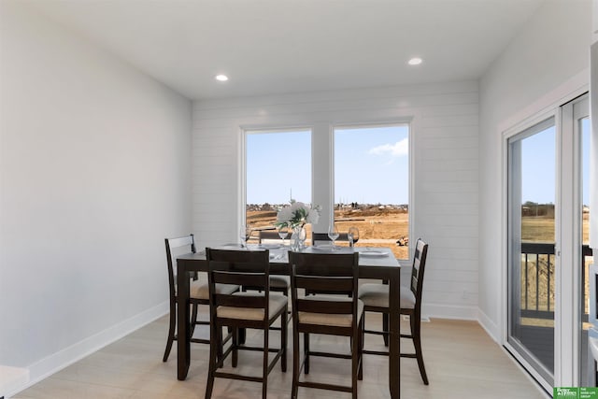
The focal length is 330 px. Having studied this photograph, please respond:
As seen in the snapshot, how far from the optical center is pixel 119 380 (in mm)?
2533

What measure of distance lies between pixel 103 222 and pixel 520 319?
3.97m

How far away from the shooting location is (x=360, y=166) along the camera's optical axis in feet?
14.2

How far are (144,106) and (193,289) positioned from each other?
2247 mm

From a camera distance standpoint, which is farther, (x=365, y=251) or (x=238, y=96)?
(x=238, y=96)

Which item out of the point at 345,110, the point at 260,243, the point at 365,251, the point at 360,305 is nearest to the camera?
the point at 360,305

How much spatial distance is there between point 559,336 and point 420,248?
1.07 m

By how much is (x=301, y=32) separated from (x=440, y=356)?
3.13m

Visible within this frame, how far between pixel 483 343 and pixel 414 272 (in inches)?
46.9

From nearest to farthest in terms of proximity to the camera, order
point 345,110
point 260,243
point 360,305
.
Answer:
1. point 360,305
2. point 260,243
3. point 345,110

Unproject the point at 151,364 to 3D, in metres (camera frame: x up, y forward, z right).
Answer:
(-1.41, 2.79, -1.25)

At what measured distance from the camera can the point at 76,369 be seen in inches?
107

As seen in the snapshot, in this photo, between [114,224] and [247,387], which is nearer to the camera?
[247,387]

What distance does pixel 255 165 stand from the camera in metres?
4.70

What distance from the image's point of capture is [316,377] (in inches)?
101

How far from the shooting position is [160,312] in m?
4.00

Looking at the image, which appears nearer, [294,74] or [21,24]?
[21,24]

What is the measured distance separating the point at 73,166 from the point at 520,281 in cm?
408

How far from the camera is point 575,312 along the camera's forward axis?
7.11ft

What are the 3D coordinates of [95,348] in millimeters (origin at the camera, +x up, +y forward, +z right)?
(-1387, 3059, -1897)

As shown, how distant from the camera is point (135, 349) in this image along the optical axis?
308cm

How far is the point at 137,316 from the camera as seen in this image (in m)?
3.63

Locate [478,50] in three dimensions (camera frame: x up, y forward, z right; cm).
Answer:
(145, 320, 176)
